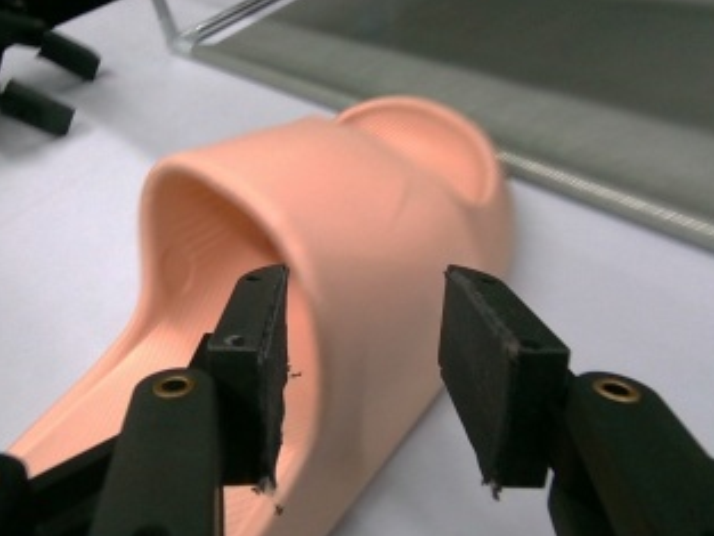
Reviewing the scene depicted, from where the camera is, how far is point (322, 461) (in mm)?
131

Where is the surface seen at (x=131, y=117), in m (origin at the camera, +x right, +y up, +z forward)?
(-0.157, 0.105, 0.331)

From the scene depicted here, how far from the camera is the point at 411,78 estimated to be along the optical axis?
31.0 centimetres

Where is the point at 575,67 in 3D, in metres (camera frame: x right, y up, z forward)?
(0.125, 0.115, 0.293)

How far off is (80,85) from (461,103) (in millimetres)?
298

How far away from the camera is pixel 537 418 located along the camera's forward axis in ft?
0.235

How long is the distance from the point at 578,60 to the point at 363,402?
0.845ft

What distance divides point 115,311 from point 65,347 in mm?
26

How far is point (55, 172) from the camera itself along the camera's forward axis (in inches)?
11.78

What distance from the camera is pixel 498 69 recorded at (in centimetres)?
30.2

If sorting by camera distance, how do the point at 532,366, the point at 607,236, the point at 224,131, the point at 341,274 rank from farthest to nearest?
the point at 224,131
the point at 607,236
the point at 341,274
the point at 532,366

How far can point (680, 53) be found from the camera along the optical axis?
0.287 metres

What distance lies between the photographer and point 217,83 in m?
0.344

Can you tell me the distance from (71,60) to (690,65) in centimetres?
40.8

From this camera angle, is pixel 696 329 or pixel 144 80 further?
pixel 144 80

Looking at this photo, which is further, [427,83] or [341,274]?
[427,83]

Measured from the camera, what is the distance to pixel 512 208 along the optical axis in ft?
0.720
